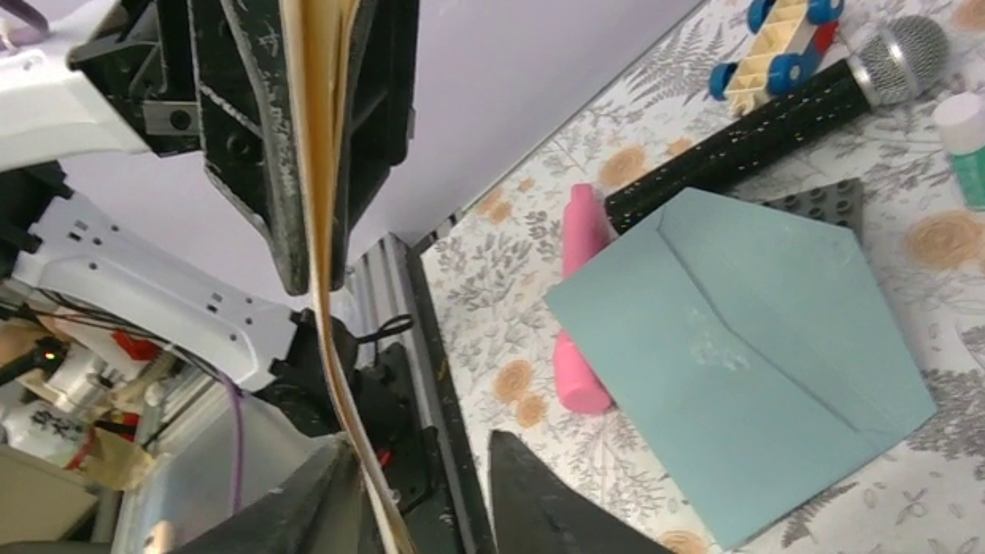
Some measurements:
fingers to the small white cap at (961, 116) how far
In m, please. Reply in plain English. The small white cap at (961, 116) is 0.338 m away.
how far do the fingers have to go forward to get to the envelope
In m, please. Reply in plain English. 0.209 m ahead.
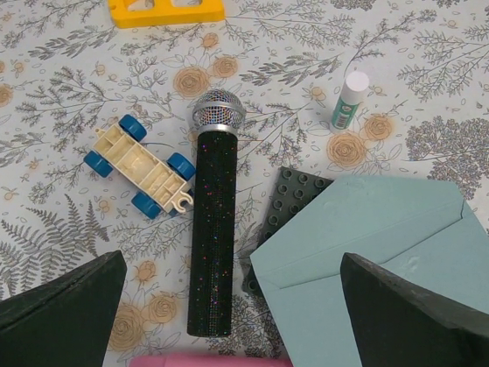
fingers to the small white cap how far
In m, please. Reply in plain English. The small white cap is 0.232 m away.
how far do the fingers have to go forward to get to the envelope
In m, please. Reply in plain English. 0.134 m ahead.
